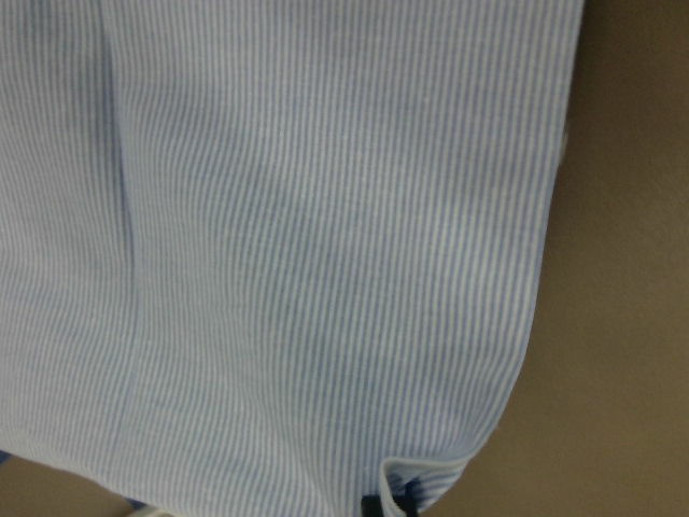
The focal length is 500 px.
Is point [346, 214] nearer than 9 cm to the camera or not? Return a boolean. false
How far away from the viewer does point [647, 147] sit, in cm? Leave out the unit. 15.9
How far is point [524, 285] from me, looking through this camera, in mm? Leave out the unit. 163
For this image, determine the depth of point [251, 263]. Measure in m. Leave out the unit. 0.183
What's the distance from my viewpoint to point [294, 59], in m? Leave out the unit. 0.166
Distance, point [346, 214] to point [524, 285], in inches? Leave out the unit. 2.5
